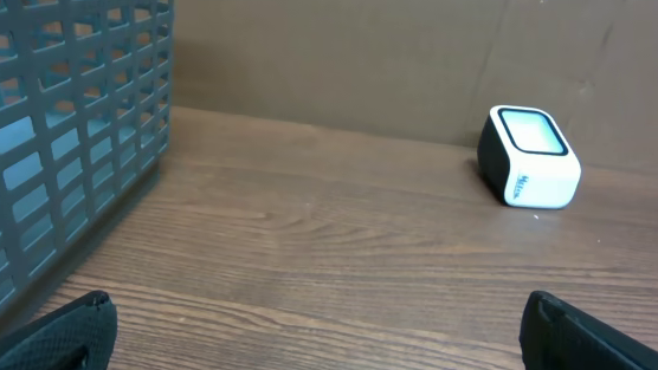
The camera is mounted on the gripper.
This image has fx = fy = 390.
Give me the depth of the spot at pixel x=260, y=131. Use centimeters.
57 cm
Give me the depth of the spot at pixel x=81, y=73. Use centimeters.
24 cm
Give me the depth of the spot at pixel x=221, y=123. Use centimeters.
59 cm
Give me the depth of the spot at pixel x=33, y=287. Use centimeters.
25 cm
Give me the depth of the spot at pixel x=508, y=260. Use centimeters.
39 cm
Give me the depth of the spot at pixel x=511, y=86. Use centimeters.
57 cm
